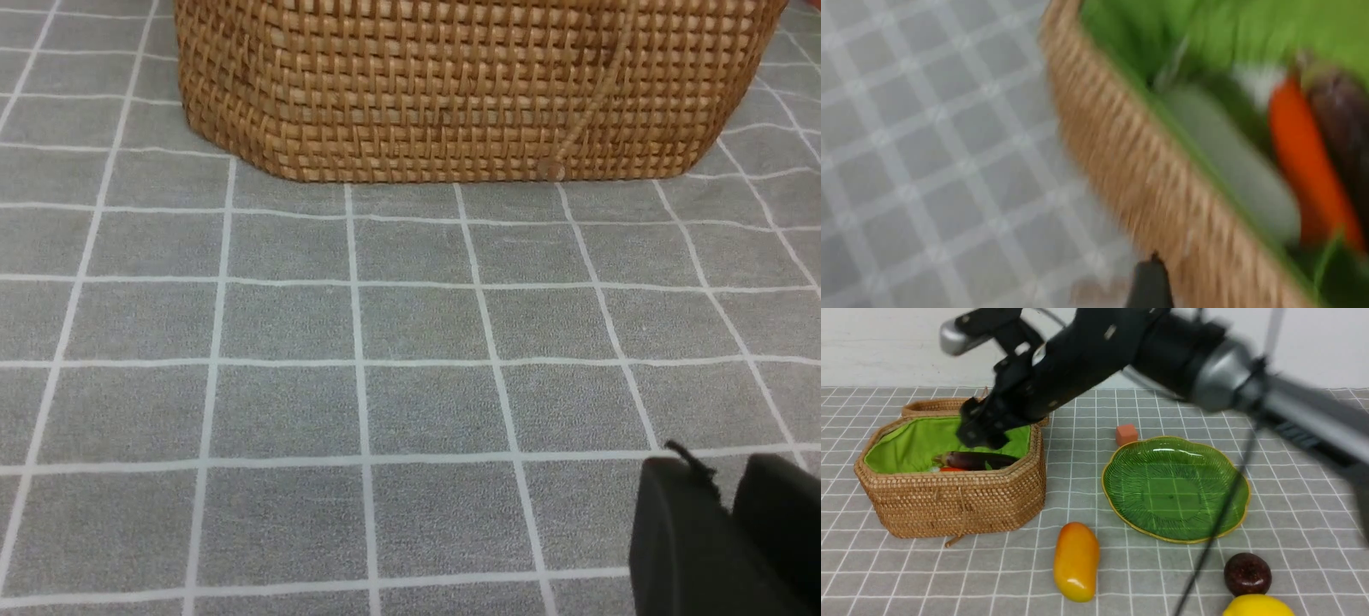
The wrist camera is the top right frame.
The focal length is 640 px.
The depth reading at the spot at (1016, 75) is 452 millimetres.
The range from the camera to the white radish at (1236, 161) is 354 millimetres.
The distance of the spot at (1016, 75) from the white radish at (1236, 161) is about 177 millimetres.
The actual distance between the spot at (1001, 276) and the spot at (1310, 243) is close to 178 millimetres.
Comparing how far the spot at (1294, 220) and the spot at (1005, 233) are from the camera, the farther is the spot at (1005, 233).
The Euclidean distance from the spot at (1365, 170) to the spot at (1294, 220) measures 45 millimetres.
